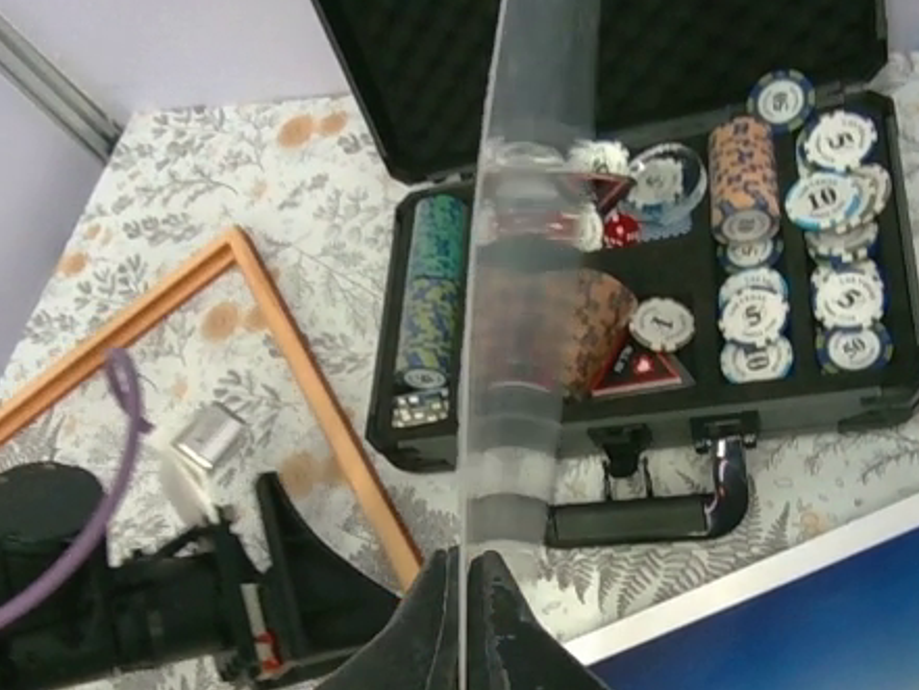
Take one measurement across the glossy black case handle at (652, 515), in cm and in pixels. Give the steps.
True span ≈ 10.9 cm
Edge pixels: (572, 548), (746, 477)
Apparent span = √((746 − 572)² + (548 − 477)²) = 188 px
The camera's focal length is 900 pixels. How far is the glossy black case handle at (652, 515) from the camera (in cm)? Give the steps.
Depth = focal length × true span / apparent span = 900 × 10.9 / 188 = 52.2 cm
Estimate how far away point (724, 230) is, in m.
0.54
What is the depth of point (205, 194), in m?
0.84
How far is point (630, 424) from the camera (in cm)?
51.5
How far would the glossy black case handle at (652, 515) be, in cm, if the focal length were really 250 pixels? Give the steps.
Depth = focal length × true span / apparent span = 250 × 10.9 / 188 = 14.5 cm
